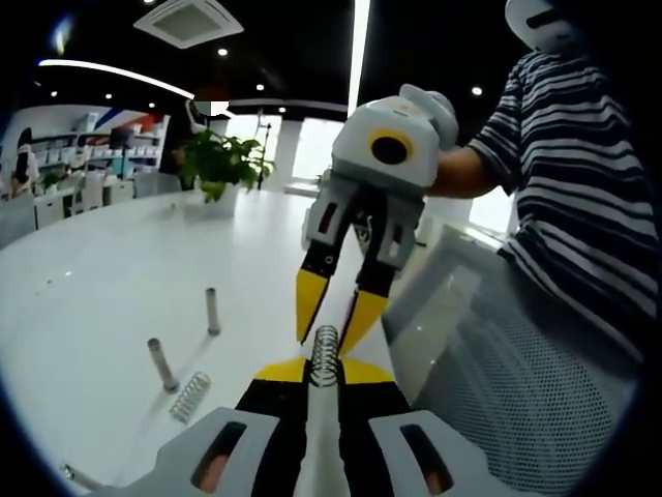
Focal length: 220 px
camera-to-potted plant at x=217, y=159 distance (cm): 63
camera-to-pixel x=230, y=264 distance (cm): 40
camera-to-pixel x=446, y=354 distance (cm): 22
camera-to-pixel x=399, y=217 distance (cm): 16
